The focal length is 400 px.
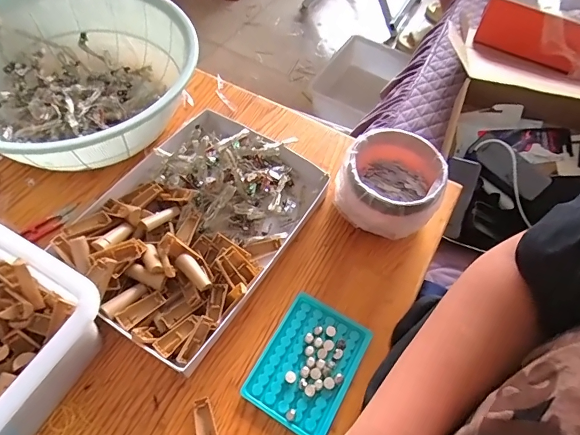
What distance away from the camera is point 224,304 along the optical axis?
1.441 ft

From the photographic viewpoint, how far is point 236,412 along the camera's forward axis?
40.7 cm

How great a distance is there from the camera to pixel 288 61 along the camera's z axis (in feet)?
4.958

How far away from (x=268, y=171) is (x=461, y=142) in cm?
40.2

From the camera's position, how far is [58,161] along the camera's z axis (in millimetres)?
491

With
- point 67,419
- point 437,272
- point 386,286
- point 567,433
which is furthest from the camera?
point 437,272

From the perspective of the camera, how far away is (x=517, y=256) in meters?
0.314

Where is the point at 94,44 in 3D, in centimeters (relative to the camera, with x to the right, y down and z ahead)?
(-31.4, -27.9, 64.3)

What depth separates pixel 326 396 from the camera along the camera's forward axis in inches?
16.31

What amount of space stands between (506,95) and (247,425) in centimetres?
65.9

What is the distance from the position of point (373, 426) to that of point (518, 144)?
2.016 ft

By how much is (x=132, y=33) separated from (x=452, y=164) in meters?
0.561

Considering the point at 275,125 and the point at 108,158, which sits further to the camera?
the point at 275,125

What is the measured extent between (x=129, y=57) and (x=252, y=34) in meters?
1.047

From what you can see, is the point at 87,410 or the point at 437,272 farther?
the point at 437,272

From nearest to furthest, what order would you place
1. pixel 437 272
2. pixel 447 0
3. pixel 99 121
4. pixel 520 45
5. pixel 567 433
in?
pixel 567 433
pixel 99 121
pixel 437 272
pixel 520 45
pixel 447 0

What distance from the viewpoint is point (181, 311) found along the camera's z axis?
439 mm

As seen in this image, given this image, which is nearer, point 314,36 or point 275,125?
point 275,125

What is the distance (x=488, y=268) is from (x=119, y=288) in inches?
14.50

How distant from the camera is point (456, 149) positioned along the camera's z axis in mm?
725

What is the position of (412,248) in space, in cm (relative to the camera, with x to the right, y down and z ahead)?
(15.7, 4.0, 51.4)

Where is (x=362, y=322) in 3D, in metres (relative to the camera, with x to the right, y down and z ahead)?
(0.082, 0.120, 0.456)

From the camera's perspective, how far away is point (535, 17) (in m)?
0.819
